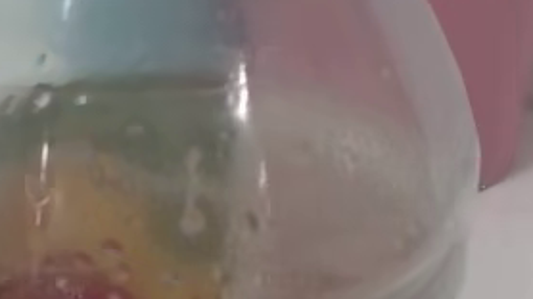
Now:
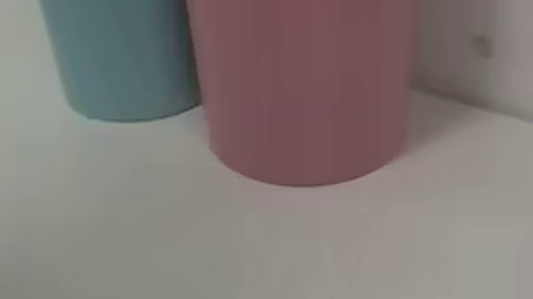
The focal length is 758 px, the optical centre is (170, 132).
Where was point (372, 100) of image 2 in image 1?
[498, 87]
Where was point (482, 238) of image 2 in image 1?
out of view
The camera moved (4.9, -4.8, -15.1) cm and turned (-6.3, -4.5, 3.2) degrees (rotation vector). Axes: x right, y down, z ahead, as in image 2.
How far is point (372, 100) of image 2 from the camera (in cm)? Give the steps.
Same point in image 1: (498, 87)
Lens distortion: small
With the camera's turn undone = (498, 87) rotated by (6.3, 4.5, -3.2) degrees = (571, -22)
Parallax in x = 571 - 372 = 199 px
Pixels from centre = 571 - 170 = 401 px
Depth = (focal length * move right - pixels from centre * move ahead) / parallax = (758 * 4.9 - 401 * (-15.1)) / 199 = (3714.2 - (-6055.1)) / 199 = 9769.3 / 199 = 49.1 cm
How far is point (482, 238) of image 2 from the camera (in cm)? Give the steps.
Same point in image 1: out of view, so can't triangulate
Estimated depth ≈ 45.3 cm
